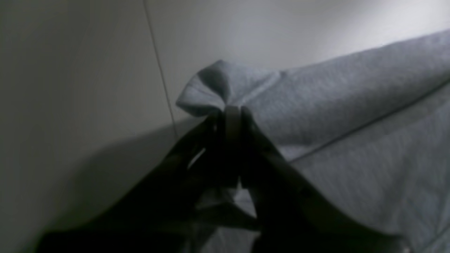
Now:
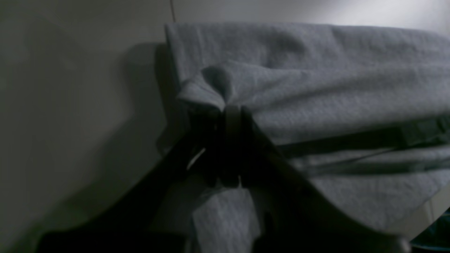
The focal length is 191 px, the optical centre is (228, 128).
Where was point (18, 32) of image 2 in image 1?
out of view
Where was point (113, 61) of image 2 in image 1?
out of view
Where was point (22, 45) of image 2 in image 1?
out of view
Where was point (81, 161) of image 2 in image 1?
out of view
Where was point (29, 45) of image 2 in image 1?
out of view
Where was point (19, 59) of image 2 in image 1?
out of view
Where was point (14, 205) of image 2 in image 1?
out of view
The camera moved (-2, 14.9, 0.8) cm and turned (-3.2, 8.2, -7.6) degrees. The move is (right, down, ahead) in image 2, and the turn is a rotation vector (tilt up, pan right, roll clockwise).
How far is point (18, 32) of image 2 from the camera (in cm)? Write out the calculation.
In image 1: out of view, so can't triangulate
Estimated depth ≈ 11.1 cm
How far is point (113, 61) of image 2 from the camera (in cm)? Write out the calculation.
In image 1: out of view, so can't triangulate
Estimated depth ≈ 12.5 cm
